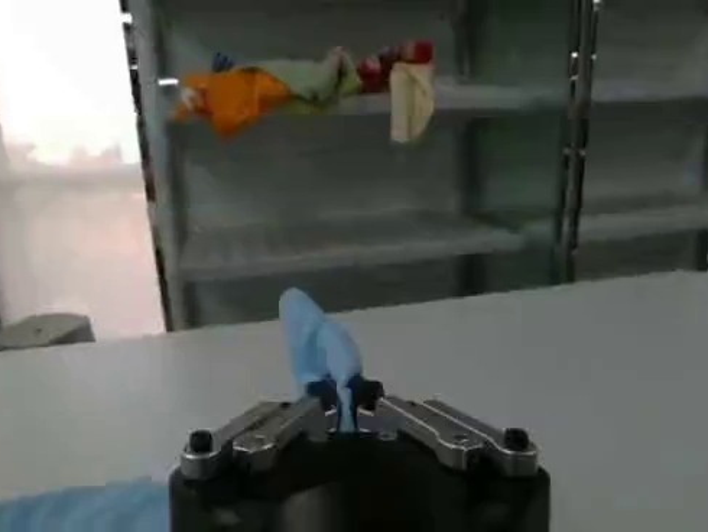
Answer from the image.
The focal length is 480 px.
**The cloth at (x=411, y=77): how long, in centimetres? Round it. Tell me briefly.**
My estimate is 17 cm.

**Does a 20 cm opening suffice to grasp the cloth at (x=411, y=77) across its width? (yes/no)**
yes

